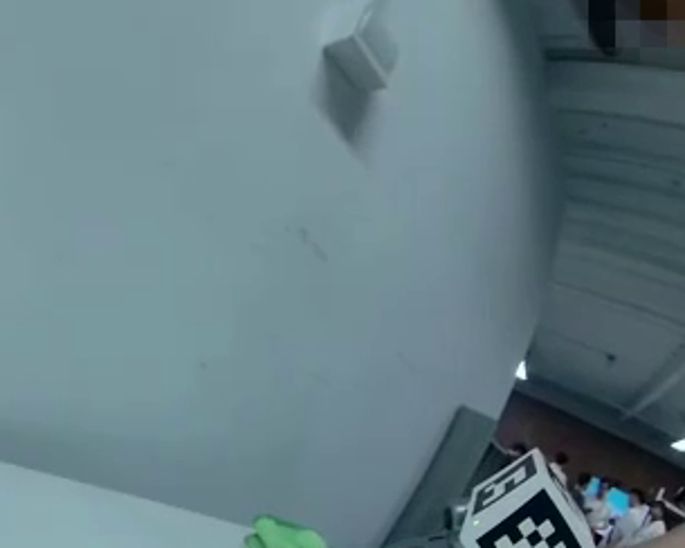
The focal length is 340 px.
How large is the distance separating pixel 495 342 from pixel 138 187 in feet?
4.31

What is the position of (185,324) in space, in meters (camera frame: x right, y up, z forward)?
(-0.152, -0.045, 0.312)

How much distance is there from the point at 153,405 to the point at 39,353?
0.13 m

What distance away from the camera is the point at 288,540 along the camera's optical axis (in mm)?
222

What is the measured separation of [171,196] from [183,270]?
7.0 cm

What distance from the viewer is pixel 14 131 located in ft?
0.60

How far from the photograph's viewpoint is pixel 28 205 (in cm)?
19.4

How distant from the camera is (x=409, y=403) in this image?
2.593 feet

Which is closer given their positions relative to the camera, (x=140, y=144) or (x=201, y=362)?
(x=140, y=144)

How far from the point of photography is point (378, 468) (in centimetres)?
74.7

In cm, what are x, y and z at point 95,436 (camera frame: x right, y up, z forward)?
(-22.5, -14.4, 23.3)

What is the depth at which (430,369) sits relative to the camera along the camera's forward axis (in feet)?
2.76

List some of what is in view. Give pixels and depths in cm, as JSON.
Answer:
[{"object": "cloth", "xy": [286, 546], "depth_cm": 21.2}]

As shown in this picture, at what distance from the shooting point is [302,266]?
43.6 centimetres

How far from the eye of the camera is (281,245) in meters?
0.41

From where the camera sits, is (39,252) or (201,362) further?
(201,362)

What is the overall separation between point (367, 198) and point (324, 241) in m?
0.11

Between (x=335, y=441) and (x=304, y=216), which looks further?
(x=335, y=441)
